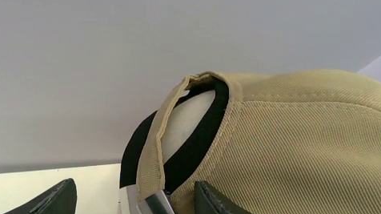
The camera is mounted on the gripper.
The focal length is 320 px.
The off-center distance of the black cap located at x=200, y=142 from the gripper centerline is 3.0 cm to the right.
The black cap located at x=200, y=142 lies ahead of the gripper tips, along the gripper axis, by 1.7 cm.
